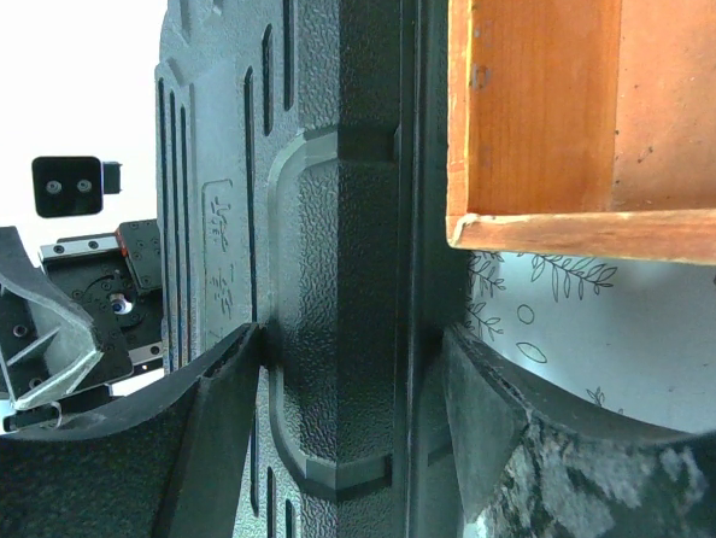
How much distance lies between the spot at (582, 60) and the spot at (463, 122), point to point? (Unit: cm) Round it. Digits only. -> 4
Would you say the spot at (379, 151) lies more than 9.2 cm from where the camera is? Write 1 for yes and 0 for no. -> 1
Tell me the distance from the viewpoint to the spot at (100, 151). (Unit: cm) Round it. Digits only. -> 65
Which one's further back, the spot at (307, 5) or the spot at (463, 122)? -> spot at (307, 5)
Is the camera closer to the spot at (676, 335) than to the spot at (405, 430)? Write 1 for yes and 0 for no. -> 1
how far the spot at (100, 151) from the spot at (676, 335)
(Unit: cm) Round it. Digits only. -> 72
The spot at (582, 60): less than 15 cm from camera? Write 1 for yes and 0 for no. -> 1
